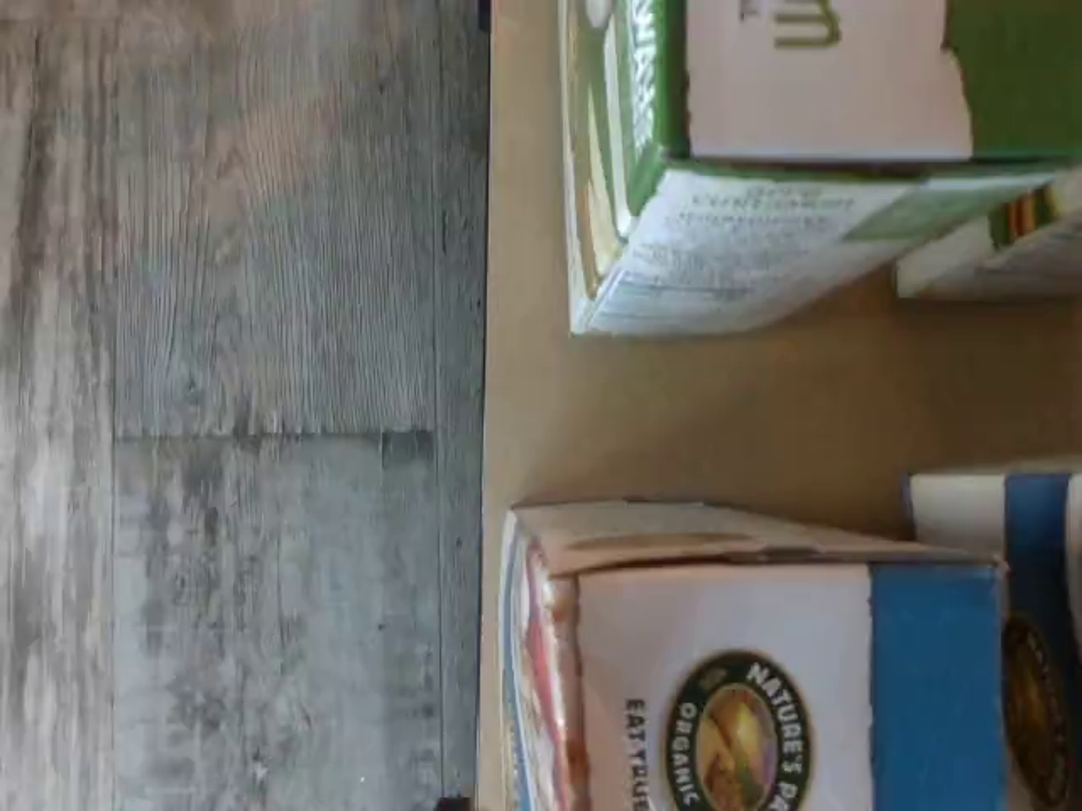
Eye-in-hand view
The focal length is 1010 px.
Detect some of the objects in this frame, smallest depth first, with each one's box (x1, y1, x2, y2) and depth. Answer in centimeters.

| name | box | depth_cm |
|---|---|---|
| white and blue box | [500, 502, 1006, 811] | 14.4 |
| green and white box | [558, 0, 1082, 335] | 14.7 |
| white and blue box | [908, 463, 1082, 811] | 25.7 |
| green and white box | [896, 171, 1082, 301] | 26.4 |

